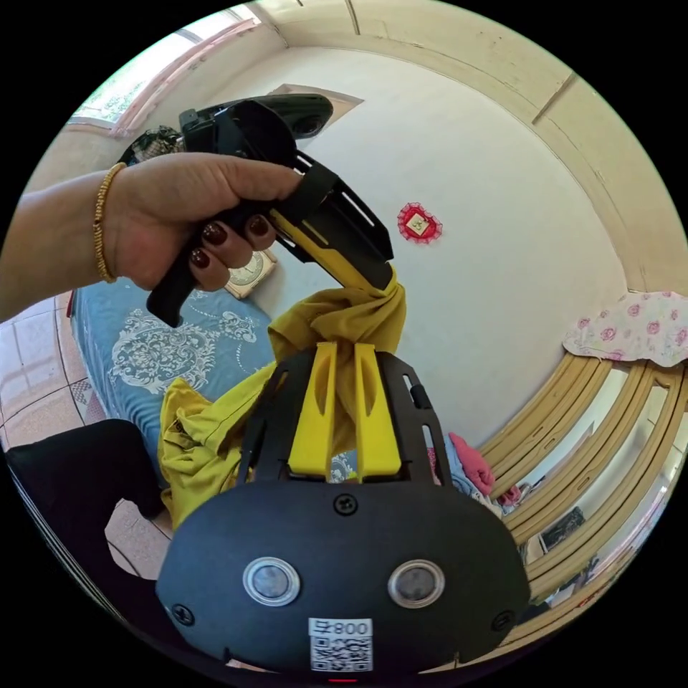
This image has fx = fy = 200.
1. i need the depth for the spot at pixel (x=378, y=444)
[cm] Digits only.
6.6
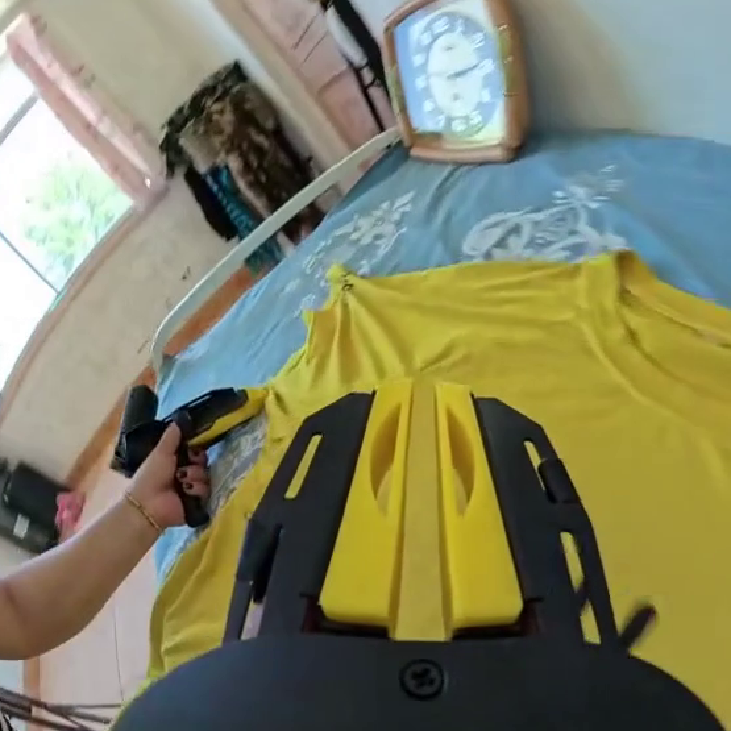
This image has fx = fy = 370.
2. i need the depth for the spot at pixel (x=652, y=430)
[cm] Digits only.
19.5
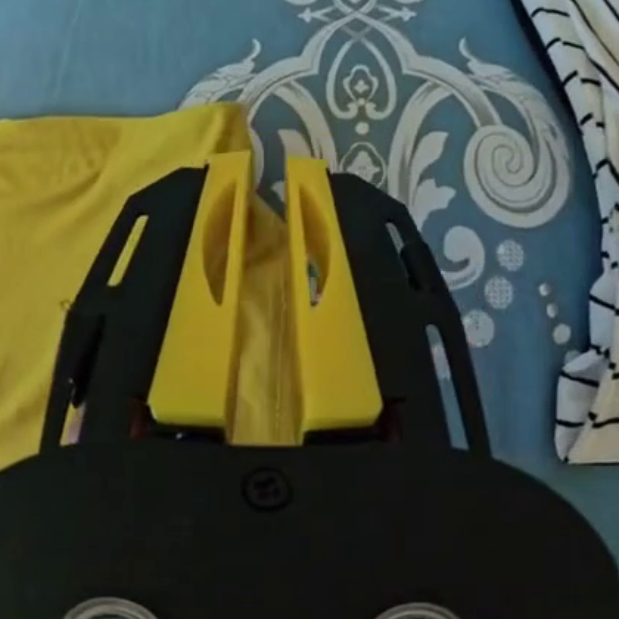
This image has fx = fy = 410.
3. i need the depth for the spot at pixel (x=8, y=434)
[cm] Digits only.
24.6
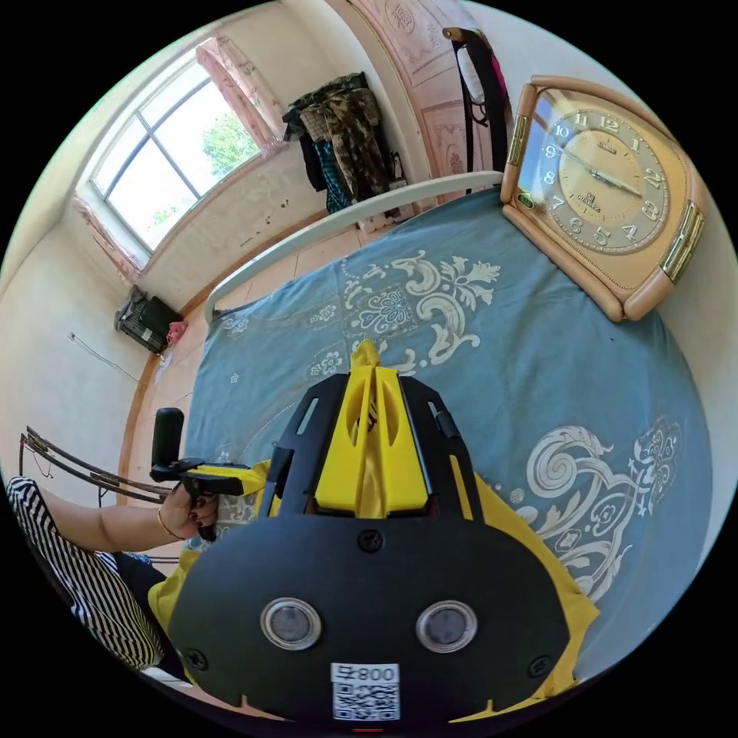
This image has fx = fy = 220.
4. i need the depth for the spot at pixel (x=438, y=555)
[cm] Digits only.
4.1
